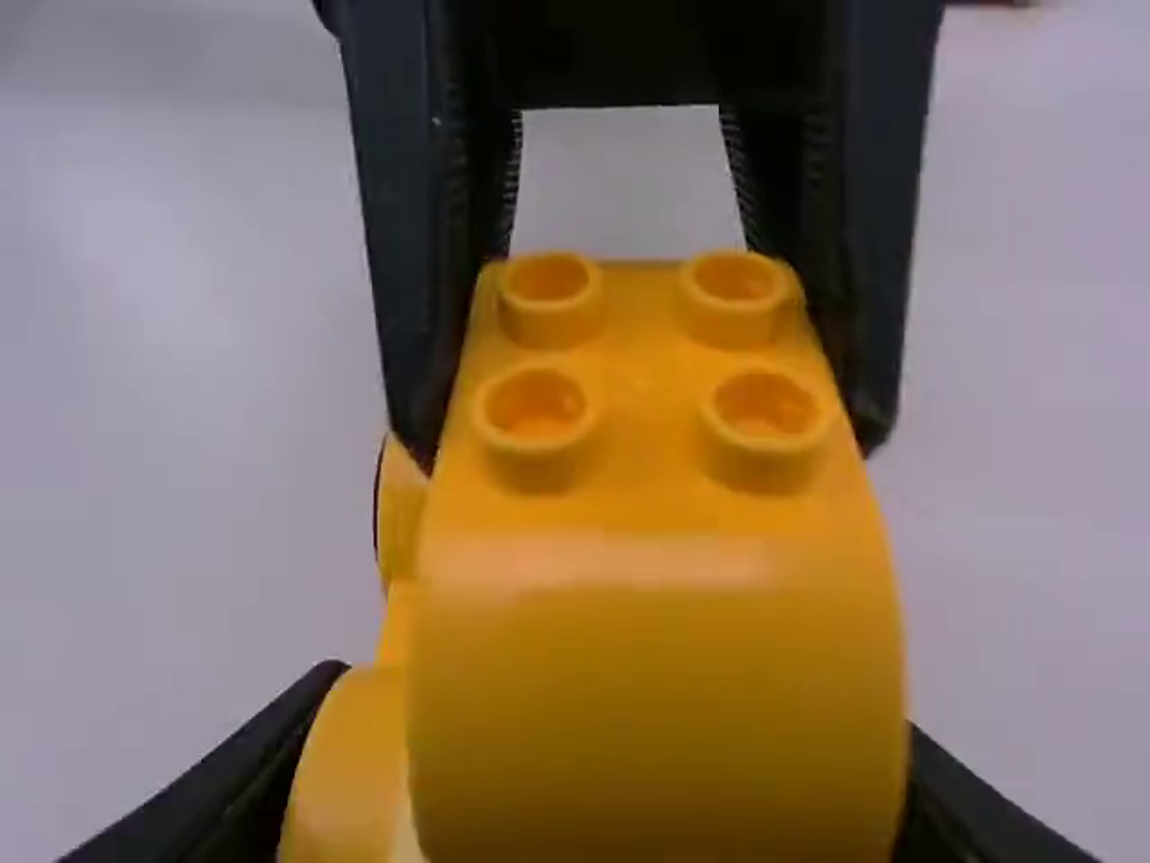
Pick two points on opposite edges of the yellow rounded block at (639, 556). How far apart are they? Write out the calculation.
Actual size ≈ 3.4 cm
Opposite edges: (417, 556), (886, 556)
Apparent size = 886 − 417 = 469 px
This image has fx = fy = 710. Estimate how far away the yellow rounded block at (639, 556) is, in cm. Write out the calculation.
Distance = focal length × actual size ÷ apparent size = 710 × 3.4 ÷ 469 = 5.1 cm
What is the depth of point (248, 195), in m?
0.20
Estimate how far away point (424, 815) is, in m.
0.05
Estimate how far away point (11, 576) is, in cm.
11.8
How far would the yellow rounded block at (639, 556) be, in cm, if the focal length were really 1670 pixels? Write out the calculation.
Distance = focal length × actual size ÷ apparent size = 1670 × 3.4 ÷ 469 = 12.1 cm
